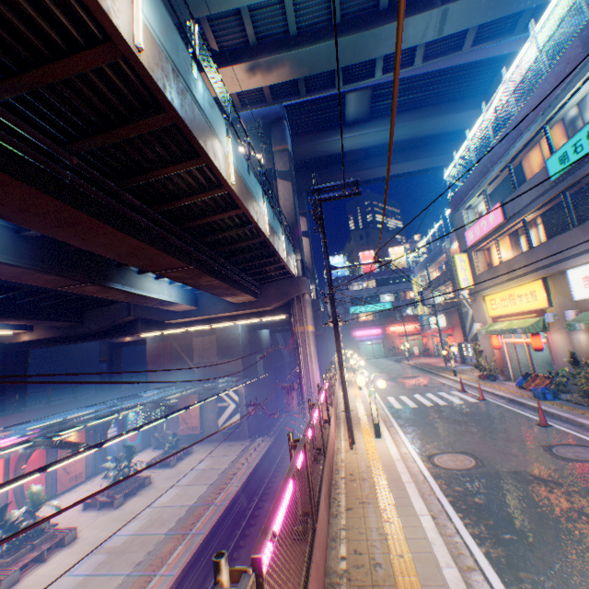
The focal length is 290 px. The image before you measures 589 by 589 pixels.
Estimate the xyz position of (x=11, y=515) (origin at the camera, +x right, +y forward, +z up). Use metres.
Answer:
(-15.03, 15.64, -11.75)

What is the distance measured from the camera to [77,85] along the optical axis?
6254mm

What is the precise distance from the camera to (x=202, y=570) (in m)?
15.0

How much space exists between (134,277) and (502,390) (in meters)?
21.8

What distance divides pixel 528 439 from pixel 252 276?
720 inches

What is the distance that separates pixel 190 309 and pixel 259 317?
6.00 m

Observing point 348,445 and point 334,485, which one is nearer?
point 334,485

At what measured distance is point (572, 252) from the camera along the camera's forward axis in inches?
453

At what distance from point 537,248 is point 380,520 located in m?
13.7

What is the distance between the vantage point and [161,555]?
48.9 feet

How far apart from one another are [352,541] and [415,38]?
2725 cm

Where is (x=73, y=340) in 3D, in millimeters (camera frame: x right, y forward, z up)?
(-21725, 28906, -4562)

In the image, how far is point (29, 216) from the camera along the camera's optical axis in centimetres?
809

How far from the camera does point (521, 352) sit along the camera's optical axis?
18062 millimetres

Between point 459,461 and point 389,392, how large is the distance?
457 inches

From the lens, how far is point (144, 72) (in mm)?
5988

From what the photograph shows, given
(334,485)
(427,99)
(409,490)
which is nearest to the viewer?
(409,490)

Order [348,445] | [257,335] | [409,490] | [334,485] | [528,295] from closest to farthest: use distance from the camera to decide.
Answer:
[409,490], [334,485], [348,445], [528,295], [257,335]

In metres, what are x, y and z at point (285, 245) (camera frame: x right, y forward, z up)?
(-0.64, 21.52, 3.60)

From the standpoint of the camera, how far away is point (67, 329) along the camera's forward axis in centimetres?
2753

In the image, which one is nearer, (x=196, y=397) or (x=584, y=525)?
(x=584, y=525)

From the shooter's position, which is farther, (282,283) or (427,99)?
(427,99)

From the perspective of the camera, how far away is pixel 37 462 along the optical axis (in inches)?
872
